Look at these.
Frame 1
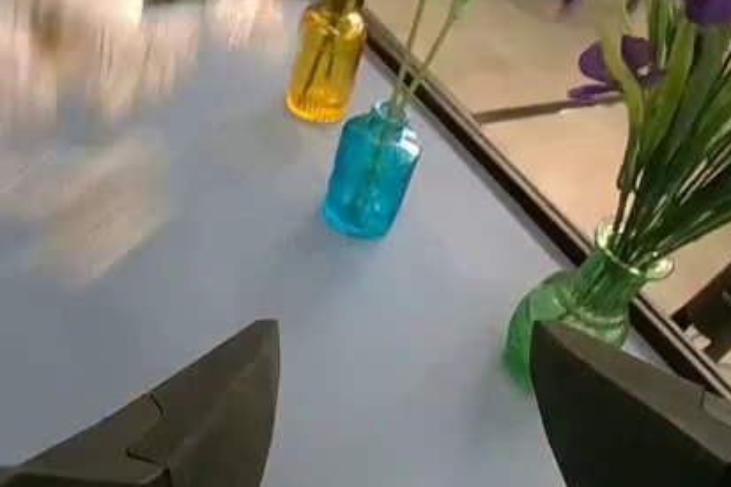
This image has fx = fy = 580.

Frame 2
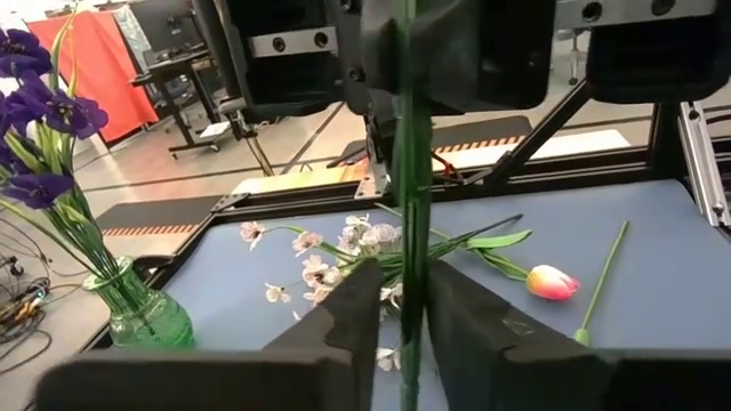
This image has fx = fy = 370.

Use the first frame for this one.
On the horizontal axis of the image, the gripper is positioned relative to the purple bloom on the left.
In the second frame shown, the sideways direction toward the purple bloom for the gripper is left.
